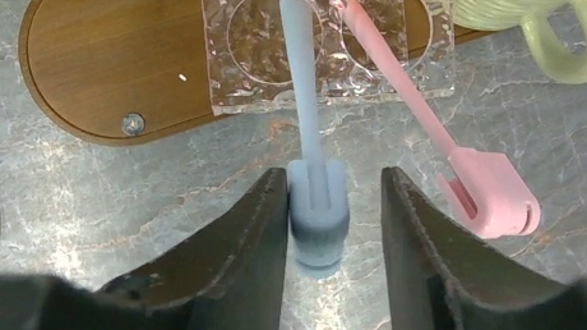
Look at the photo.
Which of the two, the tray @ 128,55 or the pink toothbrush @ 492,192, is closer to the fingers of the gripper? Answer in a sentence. It's the pink toothbrush.
